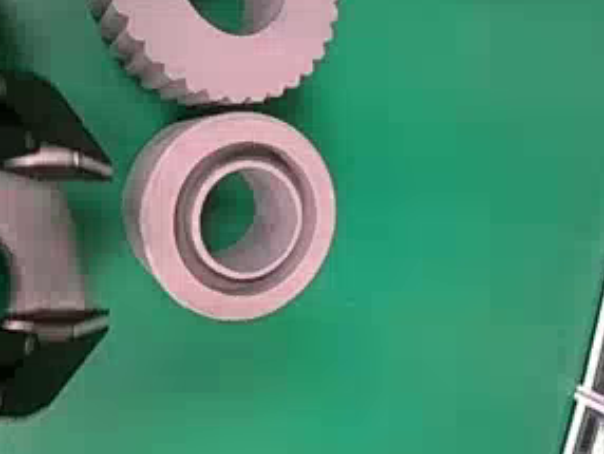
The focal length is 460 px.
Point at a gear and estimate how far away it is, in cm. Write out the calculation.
Pixel: (208, 66)
Edges: (112, 46), (324, 46)
Size in the image = 324 - 112 = 212 px
Physical size: about 9.4 cm
Distance = focal length * physical size / size in the image = 460 * 9.4 / 212 = 20.4 cm
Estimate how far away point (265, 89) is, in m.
0.206
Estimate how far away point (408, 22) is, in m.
0.299
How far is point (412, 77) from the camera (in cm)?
31.0
